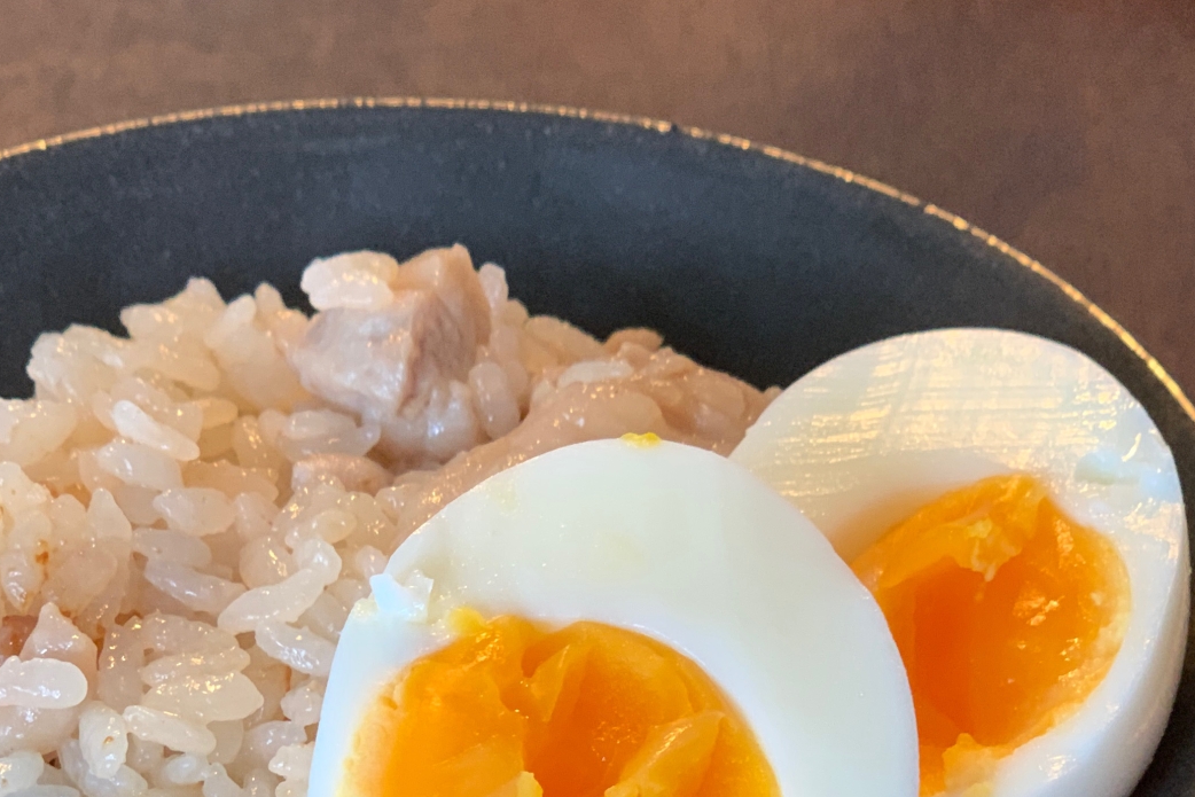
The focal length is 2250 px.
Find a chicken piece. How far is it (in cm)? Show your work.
Position in the image: (598, 413)
Opposite edges: (382, 495), (767, 395)
Size in pixels = sqrt((767 - 382)^2 + (495 - 395)^2) = 398 px
True size ≈ 3.7 cm
Depth = focal length * true size / size in pixels = 2250 * 3.7 / 398 = 20.9 cm
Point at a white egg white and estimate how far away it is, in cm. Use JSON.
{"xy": [754, 651], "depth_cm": 16.8}
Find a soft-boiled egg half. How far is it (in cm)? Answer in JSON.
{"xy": [611, 778], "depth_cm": 17.3}
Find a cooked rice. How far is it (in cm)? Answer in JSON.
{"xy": [118, 679], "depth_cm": 19.6}
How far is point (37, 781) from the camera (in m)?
0.194
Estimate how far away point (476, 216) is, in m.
0.243
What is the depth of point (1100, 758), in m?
0.178
